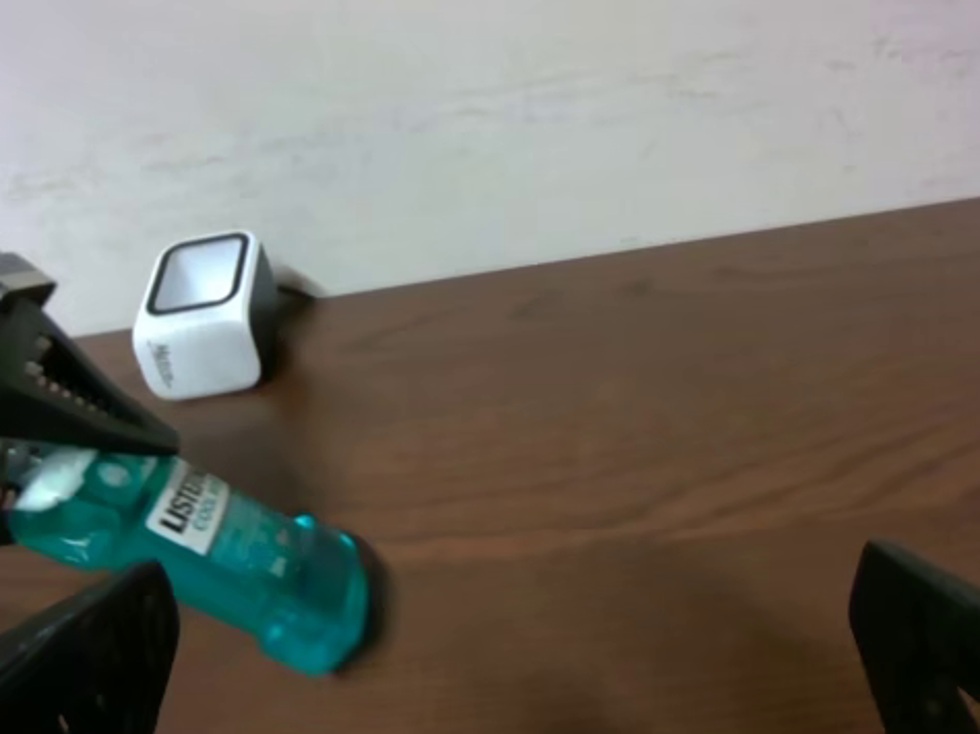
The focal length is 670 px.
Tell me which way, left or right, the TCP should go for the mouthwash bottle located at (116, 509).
left

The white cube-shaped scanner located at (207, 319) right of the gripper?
no

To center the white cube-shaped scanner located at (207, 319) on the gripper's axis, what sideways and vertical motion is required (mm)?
206 millimeters to the left; 91 millimeters down

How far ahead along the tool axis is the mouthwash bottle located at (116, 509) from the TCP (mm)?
116 millimeters

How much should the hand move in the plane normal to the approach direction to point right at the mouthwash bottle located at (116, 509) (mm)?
132 millimeters to the left; 68 millimeters down

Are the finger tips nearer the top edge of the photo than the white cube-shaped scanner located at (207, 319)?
no

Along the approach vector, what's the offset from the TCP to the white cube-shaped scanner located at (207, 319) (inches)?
14.4 inches

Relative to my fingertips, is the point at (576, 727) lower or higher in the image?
lower

